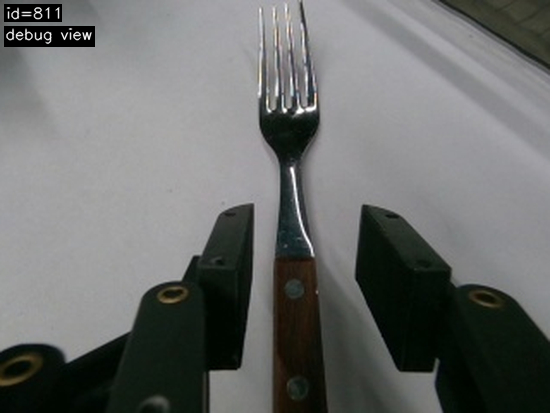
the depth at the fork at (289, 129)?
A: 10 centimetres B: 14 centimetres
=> B
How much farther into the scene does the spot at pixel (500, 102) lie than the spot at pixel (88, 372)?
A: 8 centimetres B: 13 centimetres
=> A
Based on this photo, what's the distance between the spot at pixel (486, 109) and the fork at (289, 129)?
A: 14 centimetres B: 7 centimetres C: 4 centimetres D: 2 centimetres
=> B
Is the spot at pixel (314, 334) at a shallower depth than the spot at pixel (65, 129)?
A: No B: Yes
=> B
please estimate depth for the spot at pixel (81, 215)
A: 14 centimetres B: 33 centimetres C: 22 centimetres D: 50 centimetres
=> A
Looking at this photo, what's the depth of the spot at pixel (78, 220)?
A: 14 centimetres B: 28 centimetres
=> A
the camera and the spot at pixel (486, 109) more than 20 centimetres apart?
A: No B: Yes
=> A
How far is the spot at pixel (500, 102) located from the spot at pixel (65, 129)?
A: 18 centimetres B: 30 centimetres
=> A
